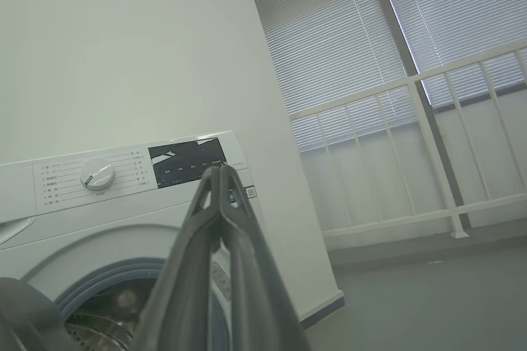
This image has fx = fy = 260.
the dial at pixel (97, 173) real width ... 5.6 cm
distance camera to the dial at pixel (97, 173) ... 43.8 cm
